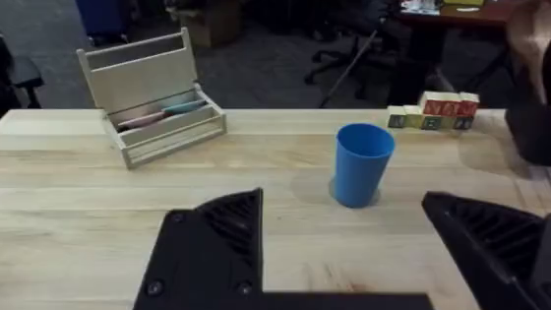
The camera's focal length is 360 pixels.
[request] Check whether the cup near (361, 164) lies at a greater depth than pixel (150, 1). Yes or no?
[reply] No
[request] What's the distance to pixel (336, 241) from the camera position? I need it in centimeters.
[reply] 47
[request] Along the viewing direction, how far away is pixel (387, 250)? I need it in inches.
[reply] 18
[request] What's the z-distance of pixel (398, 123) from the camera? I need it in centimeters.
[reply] 67
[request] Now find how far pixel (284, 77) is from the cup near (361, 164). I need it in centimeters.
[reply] 244
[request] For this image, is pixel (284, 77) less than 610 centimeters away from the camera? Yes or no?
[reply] Yes
